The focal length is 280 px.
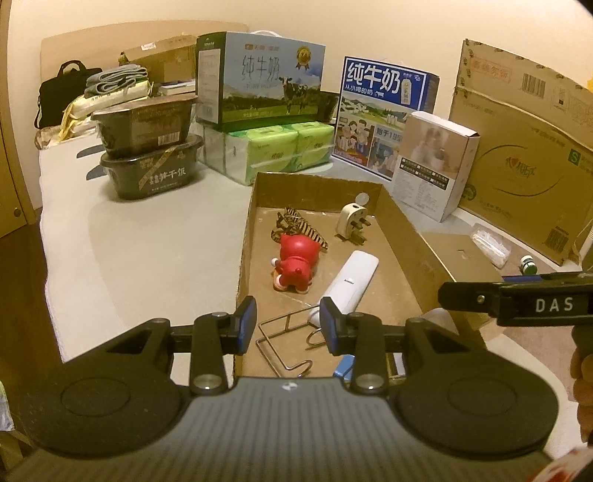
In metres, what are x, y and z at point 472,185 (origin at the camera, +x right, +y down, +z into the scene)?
(0.415, -0.114, 0.525)

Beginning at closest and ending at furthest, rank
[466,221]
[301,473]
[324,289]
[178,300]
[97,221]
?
[301,473], [178,300], [324,289], [97,221], [466,221]

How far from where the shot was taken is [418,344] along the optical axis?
2.99 inches

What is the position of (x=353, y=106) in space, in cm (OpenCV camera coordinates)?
(15.6, -31.7, 61.8)

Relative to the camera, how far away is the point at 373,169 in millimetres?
649

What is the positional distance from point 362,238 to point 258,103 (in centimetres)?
33.7

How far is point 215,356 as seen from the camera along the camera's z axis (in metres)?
0.072

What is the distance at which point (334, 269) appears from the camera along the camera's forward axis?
35.0cm

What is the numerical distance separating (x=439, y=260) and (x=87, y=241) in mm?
443

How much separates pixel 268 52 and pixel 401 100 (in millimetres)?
302

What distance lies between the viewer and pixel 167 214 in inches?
16.54

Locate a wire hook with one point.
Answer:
[287,366]

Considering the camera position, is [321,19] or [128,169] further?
[321,19]

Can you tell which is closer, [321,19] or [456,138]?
[456,138]

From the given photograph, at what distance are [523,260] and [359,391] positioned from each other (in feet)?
1.734

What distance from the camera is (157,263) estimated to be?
0.326m

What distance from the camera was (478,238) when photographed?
0.418 meters

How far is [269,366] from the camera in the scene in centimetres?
23.1

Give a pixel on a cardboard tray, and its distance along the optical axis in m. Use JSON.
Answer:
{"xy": [400, 223], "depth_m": 0.375}
